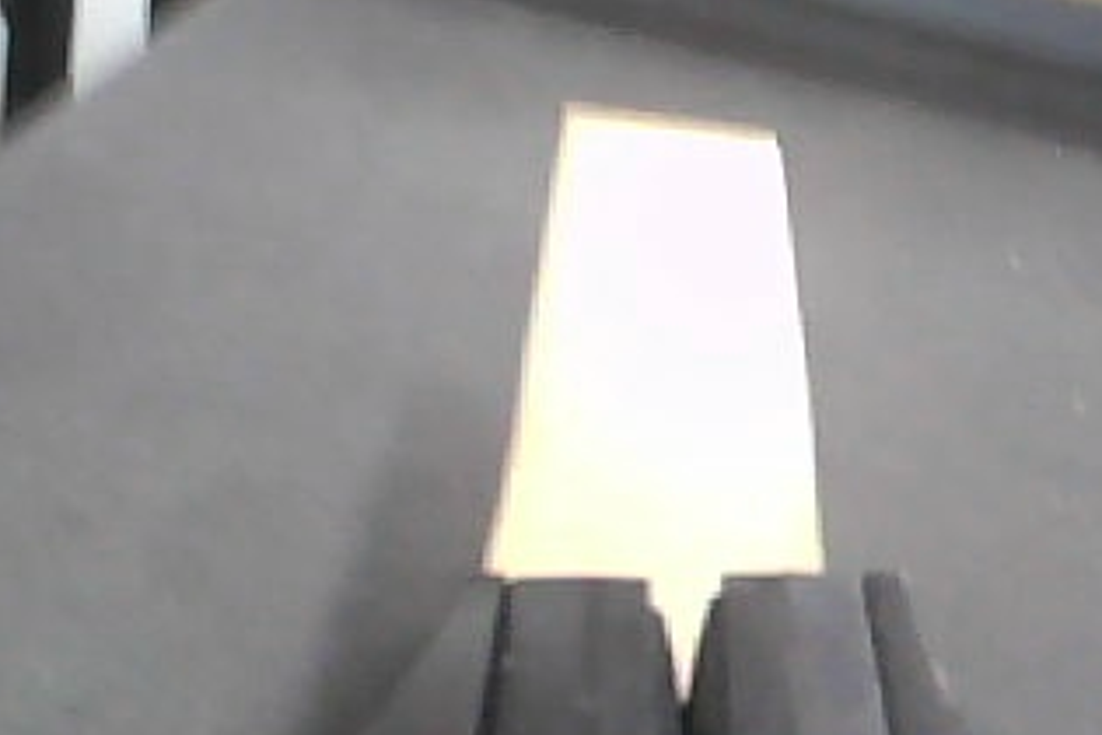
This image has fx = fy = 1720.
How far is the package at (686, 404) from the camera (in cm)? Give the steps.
Real span ≈ 5.5 cm
Opposite edges: (520, 376), (813, 426)
Span in pixels = √((813 - 520)² + (426 - 376)²) = 297 px
Depth = focal length × real span / span in pixels = 1720 × 5.5 / 297 = 31.9 cm
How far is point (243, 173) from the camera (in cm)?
67.9
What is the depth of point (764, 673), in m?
0.105
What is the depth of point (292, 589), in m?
0.464
